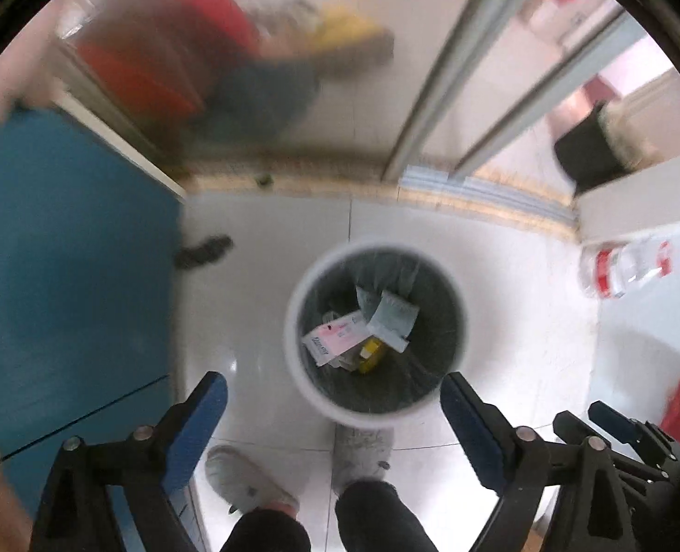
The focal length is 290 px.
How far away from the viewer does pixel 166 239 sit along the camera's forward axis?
17.36 inches

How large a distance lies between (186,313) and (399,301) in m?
0.491

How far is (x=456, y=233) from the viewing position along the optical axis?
0.700 metres

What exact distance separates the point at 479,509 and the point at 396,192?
40.93 inches

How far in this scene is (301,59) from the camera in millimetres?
318

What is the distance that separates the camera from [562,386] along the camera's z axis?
0.695 metres

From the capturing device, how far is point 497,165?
735 mm

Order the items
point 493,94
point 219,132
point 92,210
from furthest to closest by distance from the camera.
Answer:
point 219,132 > point 493,94 > point 92,210

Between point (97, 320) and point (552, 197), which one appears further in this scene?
point (552, 197)

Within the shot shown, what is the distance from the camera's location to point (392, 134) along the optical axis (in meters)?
0.518

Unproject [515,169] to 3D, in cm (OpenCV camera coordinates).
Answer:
(55.6, -34.5, 74.1)

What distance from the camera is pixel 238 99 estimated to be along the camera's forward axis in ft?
1.344

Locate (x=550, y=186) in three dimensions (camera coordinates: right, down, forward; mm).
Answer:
(719, -317, 752)

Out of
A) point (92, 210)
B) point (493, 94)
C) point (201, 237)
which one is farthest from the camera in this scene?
point (201, 237)

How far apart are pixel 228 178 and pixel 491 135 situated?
0.617 meters

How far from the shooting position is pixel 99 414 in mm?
235

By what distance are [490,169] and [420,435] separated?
77.3cm

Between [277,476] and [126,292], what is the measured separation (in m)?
0.584

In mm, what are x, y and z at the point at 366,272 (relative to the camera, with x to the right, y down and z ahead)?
(49, -7, 533)

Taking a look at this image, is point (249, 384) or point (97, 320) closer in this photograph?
point (97, 320)

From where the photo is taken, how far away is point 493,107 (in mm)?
398

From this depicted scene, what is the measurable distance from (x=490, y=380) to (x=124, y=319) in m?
0.836

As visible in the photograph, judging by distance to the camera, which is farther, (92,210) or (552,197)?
(552,197)
